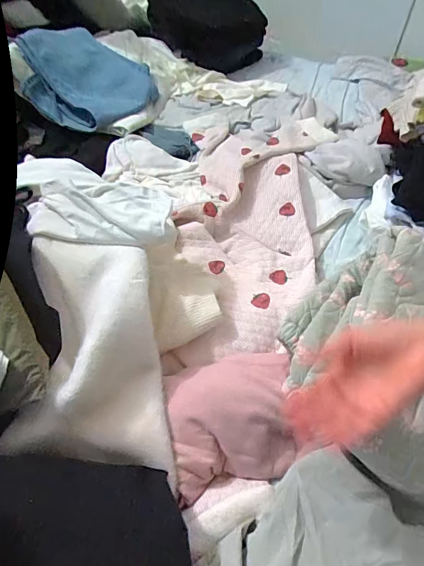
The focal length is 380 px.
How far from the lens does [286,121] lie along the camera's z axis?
3.108 feet

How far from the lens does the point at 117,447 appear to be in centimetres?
48.3

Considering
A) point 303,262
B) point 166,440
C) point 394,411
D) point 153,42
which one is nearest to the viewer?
point 394,411

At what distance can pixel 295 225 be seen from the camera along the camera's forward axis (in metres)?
0.766

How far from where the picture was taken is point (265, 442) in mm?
519

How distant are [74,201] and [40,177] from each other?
0.287 ft

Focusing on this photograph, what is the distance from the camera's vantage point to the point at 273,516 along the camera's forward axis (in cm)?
44.5

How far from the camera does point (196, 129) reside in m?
0.950

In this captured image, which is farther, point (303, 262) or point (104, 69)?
point (104, 69)

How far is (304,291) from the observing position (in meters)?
0.677

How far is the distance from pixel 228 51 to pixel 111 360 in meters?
0.994

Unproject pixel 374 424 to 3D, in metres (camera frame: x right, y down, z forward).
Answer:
(0.153, 0.133, 0.361)

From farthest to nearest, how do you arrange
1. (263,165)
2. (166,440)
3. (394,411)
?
1. (263,165)
2. (166,440)
3. (394,411)

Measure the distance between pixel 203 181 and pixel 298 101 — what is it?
0.393 m

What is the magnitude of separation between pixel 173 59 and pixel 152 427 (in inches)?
39.05

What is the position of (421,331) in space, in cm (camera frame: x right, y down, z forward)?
(18.7, 4.3, 34.4)

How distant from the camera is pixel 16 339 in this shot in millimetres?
444

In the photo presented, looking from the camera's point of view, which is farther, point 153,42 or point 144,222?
point 153,42

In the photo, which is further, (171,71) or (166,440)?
(171,71)

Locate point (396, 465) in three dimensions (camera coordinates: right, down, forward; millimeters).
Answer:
(213, 210, 444)

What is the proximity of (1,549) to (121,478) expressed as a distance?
134 millimetres

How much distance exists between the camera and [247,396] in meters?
0.523

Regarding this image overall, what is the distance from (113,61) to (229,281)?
65.1 cm
